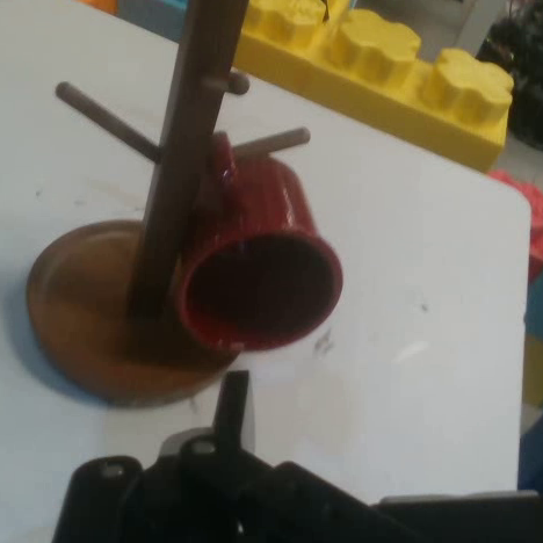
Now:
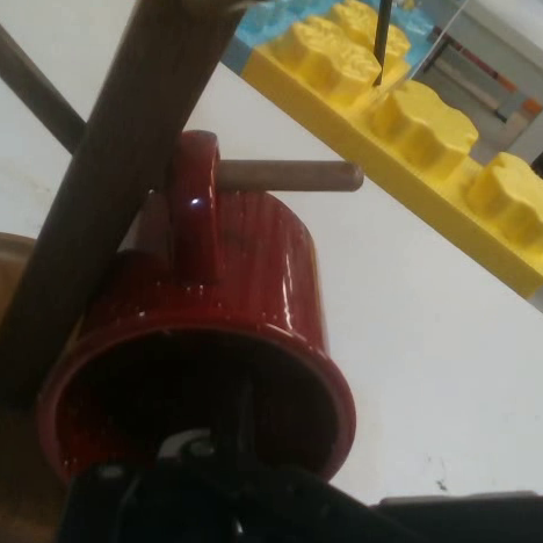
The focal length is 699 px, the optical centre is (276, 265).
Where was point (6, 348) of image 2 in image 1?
[142, 281]
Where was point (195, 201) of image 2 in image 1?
[225, 172]
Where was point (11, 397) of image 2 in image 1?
[149, 311]
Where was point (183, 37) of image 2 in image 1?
[201, 96]
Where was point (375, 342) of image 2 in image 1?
[362, 229]
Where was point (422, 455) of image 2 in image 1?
[409, 292]
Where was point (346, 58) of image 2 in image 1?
[294, 7]
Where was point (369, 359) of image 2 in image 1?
[360, 241]
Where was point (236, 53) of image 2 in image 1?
hidden
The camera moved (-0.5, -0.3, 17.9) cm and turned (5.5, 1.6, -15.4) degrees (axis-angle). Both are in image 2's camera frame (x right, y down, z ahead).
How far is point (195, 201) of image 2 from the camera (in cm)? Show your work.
In image 1: (225, 172)
Lens distortion: small
With the camera's turn undone = (225, 172) rotated by (-5.5, -1.6, 15.4) degrees = (224, 226)
Shift in x = 224 − 195 = 29 px
Pixels from centre = 224 − 276 = -52 px
Depth = (focal length × move right − pixels from centre × move ahead) / shift = (699 × (-0.5) − (-52) × 17.9) / 29 = (-349.5 − (-930.8)) / 29 = 581.3 / 29 = 20.0 cm
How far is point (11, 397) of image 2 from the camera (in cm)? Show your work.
In image 1: (149, 311)
Lens distortion: small
With the camera's turn undone = (149, 311) rotated by (-5.5, -1.6, 15.4) degrees = (111, 340)
Shift in x = 111 − 11 = 100 px
Pixels from centre = 111 − 276 = -165 px
Depth = (focal length × move right − pixels from centre × move ahead) / shift = (699 × (-0.5) − (-165) × 17.9) / 100 = (-349.5 − (-2953.5)) / 100 = 2604 / 100 = 26.0 cm
